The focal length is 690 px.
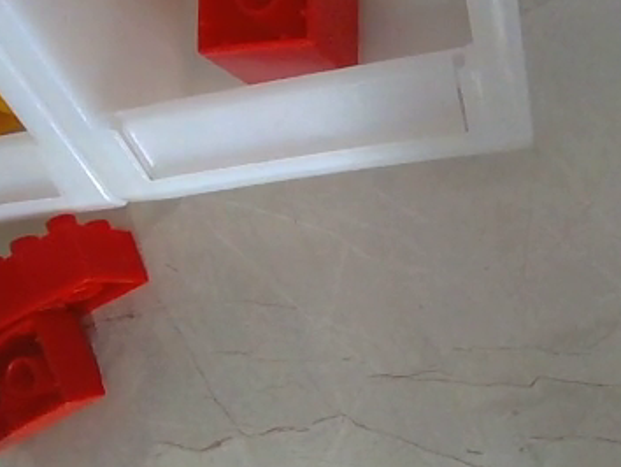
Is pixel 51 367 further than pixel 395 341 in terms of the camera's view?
Yes

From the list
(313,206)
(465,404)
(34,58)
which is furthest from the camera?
(313,206)

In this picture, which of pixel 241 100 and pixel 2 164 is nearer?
pixel 241 100

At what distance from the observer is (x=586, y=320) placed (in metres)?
0.185

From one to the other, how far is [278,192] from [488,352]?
8.3 cm

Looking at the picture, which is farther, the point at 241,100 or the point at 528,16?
the point at 528,16

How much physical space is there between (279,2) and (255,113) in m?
0.028

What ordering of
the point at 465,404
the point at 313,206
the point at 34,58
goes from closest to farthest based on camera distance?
1. the point at 34,58
2. the point at 465,404
3. the point at 313,206

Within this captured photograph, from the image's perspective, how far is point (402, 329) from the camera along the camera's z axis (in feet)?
0.675

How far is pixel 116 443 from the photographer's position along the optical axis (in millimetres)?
242

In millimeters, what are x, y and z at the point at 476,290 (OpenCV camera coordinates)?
(49, 17, 198)

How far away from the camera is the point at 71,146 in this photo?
194 millimetres

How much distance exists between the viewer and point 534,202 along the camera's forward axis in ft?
0.636

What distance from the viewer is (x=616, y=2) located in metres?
0.190

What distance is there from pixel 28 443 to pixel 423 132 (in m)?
0.187

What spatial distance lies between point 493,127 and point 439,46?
0.166ft

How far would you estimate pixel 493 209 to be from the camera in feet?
0.649

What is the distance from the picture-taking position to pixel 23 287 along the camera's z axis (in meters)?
0.223

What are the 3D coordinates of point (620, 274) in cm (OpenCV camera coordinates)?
(8.5, 1.1, 18.3)

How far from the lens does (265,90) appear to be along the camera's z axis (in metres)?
0.176

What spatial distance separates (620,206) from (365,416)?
0.097 meters

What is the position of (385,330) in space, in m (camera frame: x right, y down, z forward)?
(0.023, 0.030, 0.208)

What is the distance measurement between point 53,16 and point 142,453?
0.141 m
